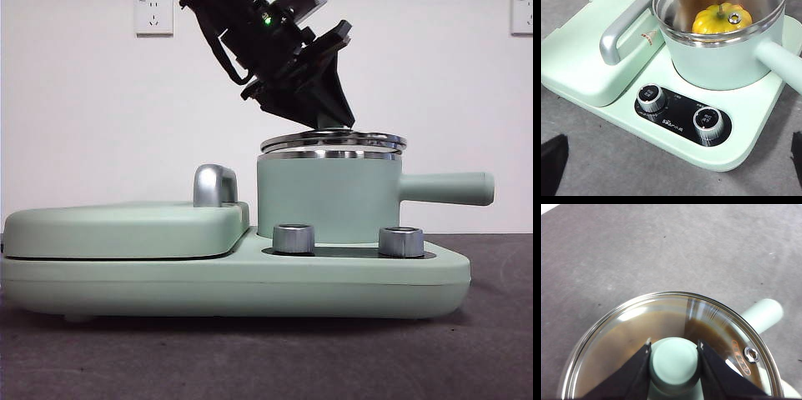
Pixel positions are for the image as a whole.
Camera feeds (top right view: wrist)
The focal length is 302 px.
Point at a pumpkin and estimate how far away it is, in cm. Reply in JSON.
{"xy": [717, 22], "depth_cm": 37.8}
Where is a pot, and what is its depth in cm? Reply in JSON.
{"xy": [727, 62], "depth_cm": 34.3}
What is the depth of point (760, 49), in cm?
33.6
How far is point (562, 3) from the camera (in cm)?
71.1
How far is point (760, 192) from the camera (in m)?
0.35
